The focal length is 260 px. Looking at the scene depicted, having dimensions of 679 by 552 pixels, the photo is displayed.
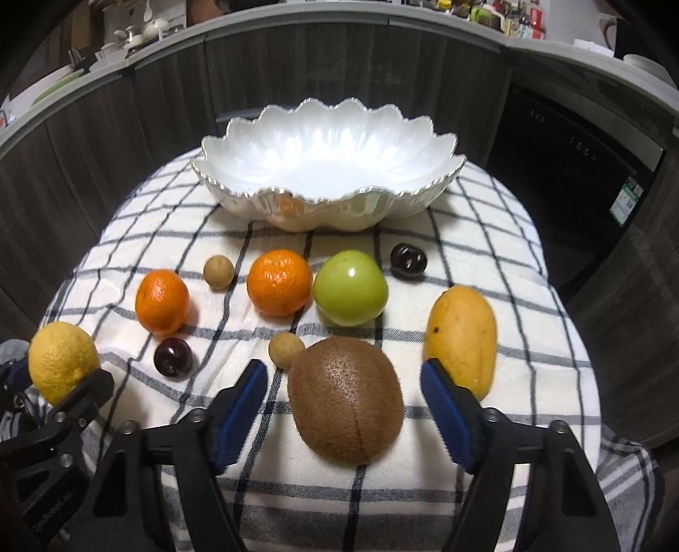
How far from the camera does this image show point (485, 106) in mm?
606

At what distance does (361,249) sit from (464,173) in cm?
24.2

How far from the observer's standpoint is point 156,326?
0.15 meters

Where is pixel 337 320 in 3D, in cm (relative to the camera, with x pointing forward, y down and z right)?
(16.2, 1.7, -0.4)

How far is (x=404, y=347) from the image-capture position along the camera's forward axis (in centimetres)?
17.1

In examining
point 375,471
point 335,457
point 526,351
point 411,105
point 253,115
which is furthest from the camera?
point 253,115

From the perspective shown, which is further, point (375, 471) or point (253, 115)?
point (253, 115)

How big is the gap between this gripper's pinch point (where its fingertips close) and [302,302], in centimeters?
6.0

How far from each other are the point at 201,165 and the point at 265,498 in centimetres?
27.8

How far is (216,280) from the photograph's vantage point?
0.18m

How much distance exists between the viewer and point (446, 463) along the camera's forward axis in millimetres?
123

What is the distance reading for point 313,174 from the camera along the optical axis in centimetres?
29.3

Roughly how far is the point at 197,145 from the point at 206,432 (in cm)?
110.6

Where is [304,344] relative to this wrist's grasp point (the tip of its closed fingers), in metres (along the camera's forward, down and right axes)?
(0.041, -0.003, -0.027)

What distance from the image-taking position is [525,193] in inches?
21.79

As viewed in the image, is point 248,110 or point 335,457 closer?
point 335,457

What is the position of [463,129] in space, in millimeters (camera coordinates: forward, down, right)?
(696, -557, 408)

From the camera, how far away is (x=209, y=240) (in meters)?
0.23

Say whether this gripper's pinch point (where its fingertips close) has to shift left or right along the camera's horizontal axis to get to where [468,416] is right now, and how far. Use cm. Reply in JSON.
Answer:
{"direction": "right", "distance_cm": 3.9}

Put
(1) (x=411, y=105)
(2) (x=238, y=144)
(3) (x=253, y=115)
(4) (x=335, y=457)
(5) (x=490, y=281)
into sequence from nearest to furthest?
(4) (x=335, y=457) → (5) (x=490, y=281) → (2) (x=238, y=144) → (1) (x=411, y=105) → (3) (x=253, y=115)

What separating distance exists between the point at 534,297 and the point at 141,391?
0.33 m

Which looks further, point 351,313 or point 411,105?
point 411,105

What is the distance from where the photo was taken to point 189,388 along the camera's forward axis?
142 mm

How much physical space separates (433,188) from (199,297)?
0.20 m

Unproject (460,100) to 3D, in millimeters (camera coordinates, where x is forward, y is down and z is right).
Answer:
(614, -621, 376)

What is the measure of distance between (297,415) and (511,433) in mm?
89

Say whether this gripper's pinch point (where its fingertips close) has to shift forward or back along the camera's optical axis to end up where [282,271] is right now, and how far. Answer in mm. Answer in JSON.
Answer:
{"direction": "forward", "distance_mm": 36}
